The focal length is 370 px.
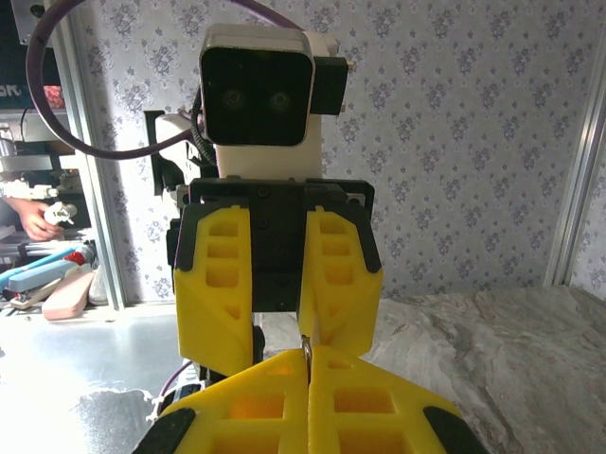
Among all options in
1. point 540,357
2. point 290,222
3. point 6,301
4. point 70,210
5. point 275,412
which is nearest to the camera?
point 275,412

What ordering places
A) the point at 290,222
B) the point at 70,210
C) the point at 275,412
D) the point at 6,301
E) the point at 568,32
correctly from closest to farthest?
the point at 275,412, the point at 290,222, the point at 568,32, the point at 6,301, the point at 70,210

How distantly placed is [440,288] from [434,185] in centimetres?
25.8

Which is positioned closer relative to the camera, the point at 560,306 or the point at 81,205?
the point at 560,306

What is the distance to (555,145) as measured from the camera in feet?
2.636

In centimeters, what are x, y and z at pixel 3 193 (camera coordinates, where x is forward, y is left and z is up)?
(104.9, 86.2, 9.8)

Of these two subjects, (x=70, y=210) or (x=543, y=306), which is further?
(x=70, y=210)

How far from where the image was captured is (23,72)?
0.705 metres

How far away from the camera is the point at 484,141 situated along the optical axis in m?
0.782

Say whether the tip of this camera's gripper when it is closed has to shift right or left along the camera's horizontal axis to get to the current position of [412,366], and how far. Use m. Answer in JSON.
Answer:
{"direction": "right", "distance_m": 0.176}

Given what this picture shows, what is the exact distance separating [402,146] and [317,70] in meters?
0.659

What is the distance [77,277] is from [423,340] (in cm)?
77.0

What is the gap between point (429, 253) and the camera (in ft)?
2.797

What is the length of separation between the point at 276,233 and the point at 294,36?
0.276 ft

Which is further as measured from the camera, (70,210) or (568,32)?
(70,210)

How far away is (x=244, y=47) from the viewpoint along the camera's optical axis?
0.133 meters

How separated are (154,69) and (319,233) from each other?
0.653 metres

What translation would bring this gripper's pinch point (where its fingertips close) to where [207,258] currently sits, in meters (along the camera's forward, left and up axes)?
(0.033, 0.034, 0.025)

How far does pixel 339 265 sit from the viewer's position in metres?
0.132

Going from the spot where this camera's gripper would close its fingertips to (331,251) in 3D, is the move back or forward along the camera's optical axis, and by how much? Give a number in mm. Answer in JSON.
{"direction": "forward", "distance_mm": 48}

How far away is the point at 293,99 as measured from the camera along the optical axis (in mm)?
150

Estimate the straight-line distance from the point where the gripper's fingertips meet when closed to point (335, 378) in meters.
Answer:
0.020

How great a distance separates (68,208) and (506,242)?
3.935ft

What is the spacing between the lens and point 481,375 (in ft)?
1.905

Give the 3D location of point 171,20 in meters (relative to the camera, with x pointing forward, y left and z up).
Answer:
(0.641, 0.232, 0.363)

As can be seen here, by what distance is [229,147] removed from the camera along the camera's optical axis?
0.177 meters

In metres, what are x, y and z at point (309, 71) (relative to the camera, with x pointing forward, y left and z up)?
(0.142, -0.002, 0.060)
